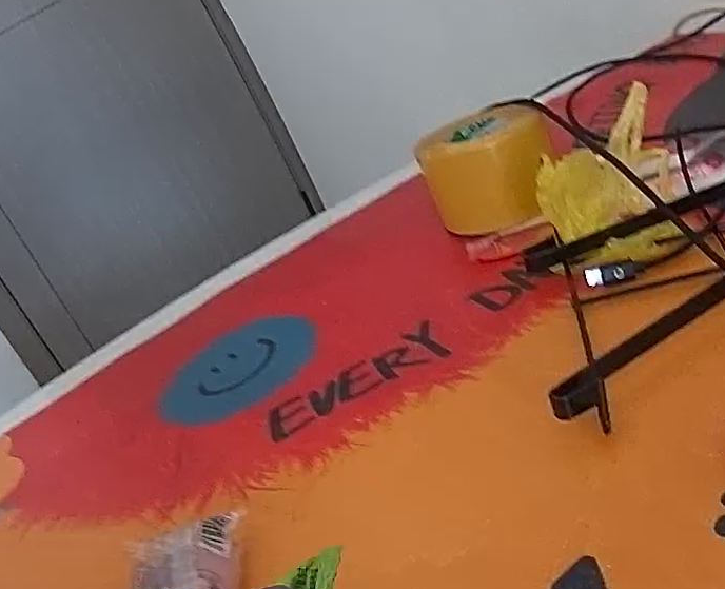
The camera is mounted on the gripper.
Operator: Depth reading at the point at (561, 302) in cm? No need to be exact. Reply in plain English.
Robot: 36 cm.
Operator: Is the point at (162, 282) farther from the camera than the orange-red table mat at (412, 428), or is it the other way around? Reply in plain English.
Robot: The point at (162, 282) is further.
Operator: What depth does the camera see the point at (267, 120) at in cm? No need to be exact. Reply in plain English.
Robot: About 199 cm.
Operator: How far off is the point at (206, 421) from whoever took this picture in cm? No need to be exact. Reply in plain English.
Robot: It's roughly 39 cm from the lens.
